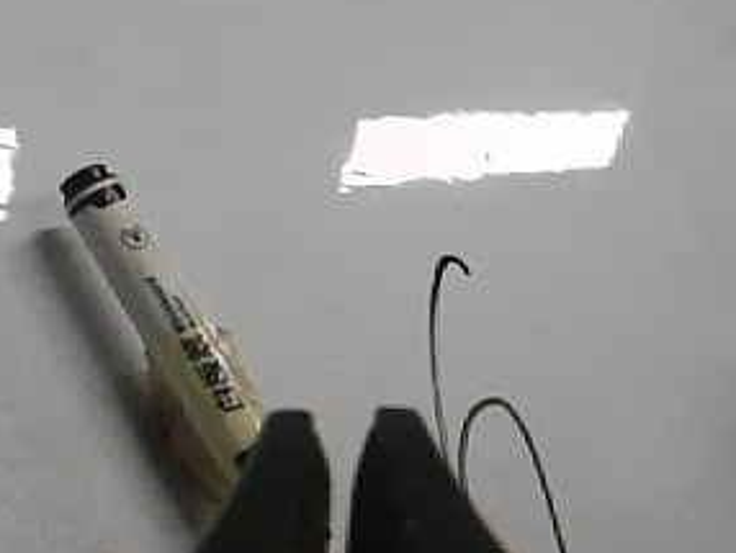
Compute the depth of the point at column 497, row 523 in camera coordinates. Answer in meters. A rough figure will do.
The depth is 0.39 m.
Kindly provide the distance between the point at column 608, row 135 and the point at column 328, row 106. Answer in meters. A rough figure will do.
Around 0.15 m.
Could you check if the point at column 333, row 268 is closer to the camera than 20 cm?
nope
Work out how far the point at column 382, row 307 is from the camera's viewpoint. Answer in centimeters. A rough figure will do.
Roughly 40 cm from the viewpoint.
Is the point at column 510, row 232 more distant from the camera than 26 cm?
yep
